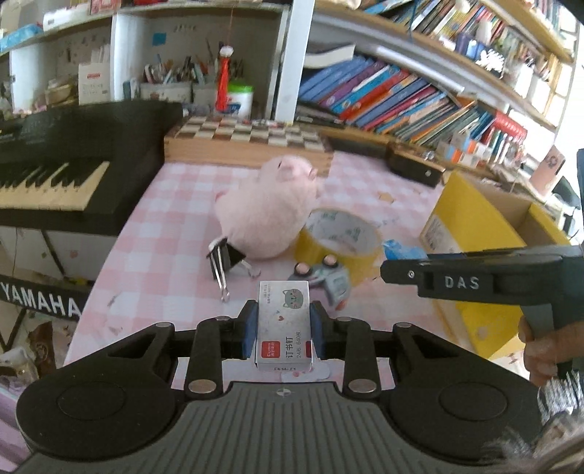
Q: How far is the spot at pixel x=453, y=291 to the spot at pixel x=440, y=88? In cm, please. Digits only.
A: 70.2
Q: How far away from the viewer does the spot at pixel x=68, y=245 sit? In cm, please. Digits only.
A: 77.5
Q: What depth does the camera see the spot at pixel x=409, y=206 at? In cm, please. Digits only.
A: 44.2
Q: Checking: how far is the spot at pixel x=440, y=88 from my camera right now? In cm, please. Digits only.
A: 54.9
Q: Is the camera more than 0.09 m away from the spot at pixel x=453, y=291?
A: yes
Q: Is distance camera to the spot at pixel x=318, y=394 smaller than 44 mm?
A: no
